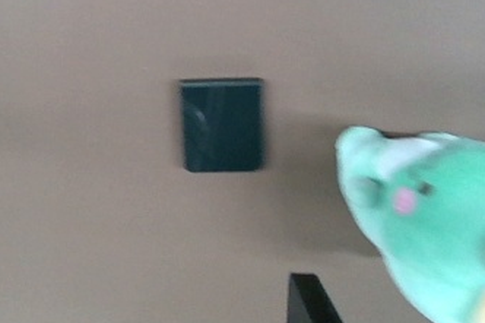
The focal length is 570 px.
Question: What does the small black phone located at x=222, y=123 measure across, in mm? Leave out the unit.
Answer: 75

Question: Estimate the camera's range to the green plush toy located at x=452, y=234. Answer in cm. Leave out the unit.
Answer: 33.4

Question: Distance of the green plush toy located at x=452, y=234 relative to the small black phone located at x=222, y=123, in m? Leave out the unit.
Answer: 0.219

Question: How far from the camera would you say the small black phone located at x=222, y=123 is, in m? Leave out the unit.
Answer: 0.511

